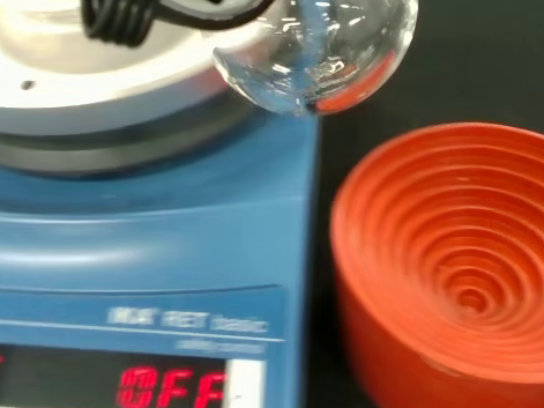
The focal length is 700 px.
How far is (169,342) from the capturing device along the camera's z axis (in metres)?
0.183

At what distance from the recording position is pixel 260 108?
23.3cm

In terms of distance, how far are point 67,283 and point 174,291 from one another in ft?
0.099

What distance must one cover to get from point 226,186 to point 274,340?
55 mm

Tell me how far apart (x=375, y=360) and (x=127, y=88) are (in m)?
0.107

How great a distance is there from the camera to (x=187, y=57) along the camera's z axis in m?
0.207

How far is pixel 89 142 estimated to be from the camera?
0.686 feet

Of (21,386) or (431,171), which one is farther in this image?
(431,171)

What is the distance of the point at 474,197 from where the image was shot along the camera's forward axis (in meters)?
0.246

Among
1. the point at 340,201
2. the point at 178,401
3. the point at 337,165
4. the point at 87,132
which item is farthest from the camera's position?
the point at 337,165

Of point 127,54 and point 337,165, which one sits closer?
point 127,54

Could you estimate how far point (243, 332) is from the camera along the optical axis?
184 mm

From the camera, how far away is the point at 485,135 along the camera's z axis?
0.245 meters

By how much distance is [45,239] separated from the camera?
0.667 ft

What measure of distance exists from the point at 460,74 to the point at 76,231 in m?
0.206

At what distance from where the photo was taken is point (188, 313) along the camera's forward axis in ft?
0.616

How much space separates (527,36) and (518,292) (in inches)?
6.51

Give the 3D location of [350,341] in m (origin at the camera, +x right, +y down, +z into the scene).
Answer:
(0.025, 0.043, 0.222)

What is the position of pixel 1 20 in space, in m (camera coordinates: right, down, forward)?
(-0.084, -0.057, 0.218)

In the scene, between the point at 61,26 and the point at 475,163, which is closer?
the point at 61,26

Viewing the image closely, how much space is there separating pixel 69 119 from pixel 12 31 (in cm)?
4.1

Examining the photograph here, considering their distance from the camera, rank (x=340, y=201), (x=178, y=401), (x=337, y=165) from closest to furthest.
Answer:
(x=178, y=401), (x=340, y=201), (x=337, y=165)

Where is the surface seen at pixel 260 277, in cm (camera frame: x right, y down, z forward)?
(-0.3, 2.0, 19.4)
